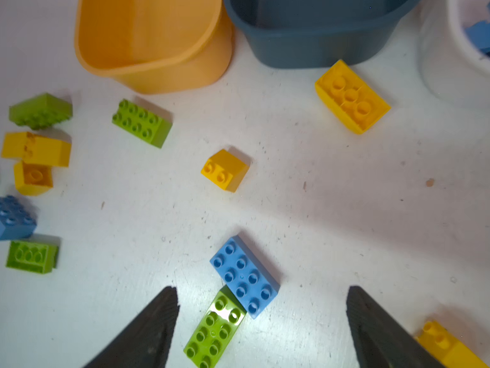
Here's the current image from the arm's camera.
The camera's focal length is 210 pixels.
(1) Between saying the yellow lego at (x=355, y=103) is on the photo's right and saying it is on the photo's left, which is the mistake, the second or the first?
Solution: The second.
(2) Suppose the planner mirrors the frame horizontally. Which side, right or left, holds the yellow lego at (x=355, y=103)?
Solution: Left.
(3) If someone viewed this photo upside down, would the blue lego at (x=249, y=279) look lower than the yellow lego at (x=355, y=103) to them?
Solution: No.
